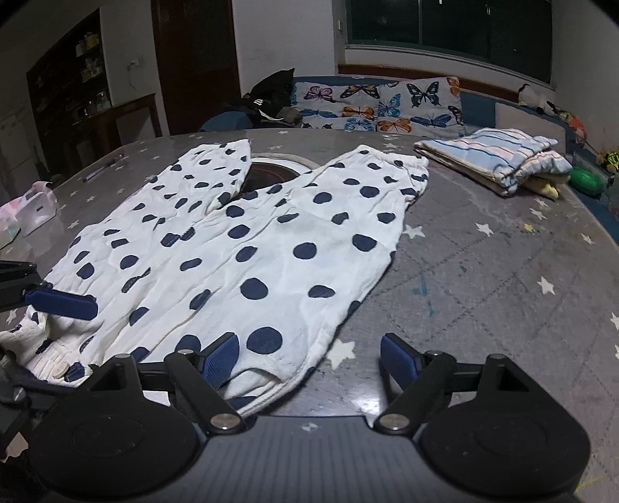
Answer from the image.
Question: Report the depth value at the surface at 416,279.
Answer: about 21.6 cm

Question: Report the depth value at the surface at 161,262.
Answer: about 23.3 cm

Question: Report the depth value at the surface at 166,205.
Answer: about 34.0 cm

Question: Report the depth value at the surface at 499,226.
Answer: about 27.0 cm

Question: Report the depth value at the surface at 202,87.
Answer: about 210.4 cm

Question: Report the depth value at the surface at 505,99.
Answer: about 162.8 cm

